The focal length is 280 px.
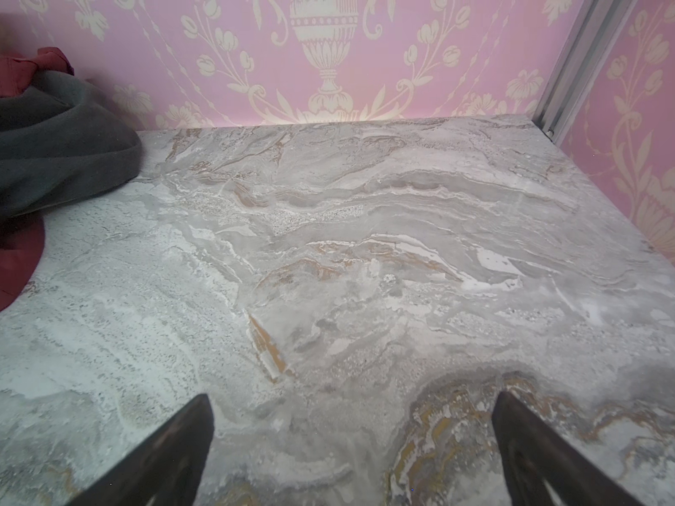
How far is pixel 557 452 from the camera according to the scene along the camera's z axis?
6.8 centimetres

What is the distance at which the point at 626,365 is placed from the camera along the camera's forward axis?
0.172 m

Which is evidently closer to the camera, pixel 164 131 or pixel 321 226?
pixel 321 226

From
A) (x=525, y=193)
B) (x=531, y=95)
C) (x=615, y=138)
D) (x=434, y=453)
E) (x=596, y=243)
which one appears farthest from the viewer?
(x=531, y=95)

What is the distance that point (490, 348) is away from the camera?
0.184 metres

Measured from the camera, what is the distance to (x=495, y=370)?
0.577 ft

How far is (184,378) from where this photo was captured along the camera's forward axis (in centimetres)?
18.5

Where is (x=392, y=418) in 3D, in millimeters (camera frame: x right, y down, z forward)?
(32, 88, 163)

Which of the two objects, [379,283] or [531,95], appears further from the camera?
[531,95]

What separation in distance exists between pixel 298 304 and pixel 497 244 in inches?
6.86

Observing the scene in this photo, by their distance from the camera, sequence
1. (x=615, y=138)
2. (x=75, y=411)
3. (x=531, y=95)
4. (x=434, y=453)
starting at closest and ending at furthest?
(x=434, y=453) < (x=75, y=411) < (x=615, y=138) < (x=531, y=95)

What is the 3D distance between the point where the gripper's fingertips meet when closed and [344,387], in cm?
8.5

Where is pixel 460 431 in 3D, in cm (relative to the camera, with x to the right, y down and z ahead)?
(6.8, 9.3, 15.7)

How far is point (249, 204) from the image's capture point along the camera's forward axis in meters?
0.290

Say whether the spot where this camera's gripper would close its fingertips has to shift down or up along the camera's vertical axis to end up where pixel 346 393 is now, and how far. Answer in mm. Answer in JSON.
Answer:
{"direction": "down", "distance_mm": 31}

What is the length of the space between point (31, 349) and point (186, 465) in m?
0.206

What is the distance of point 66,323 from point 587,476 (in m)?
0.294

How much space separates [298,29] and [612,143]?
1.329 feet

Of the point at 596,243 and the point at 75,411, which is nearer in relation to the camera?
the point at 75,411

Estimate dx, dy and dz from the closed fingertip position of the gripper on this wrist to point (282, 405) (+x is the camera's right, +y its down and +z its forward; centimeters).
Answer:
(-3.5, 3.6, 7.6)

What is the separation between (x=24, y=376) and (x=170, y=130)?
0.350 metres

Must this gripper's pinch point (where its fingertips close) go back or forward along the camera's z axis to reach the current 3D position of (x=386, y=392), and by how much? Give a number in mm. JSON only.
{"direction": "forward", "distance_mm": 77}

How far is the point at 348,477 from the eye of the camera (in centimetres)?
14.8

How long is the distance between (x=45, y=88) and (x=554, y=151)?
0.540 meters

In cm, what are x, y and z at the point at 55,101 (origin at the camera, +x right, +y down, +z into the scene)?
(-26.6, -13.4, 27.9)

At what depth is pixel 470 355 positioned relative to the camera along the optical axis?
18.2 cm

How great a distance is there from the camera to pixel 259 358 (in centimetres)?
19.0
